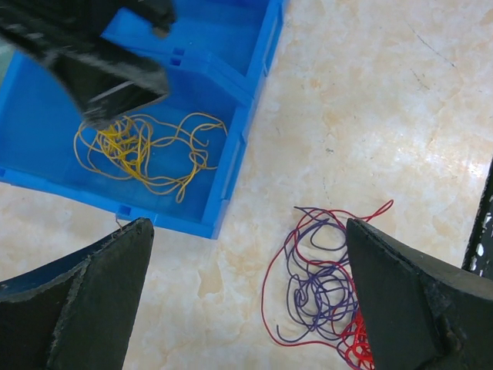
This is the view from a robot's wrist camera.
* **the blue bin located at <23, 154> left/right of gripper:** left
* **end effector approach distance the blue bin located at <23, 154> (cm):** 17.4
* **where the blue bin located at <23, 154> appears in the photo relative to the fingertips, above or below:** above
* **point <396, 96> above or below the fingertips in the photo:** above
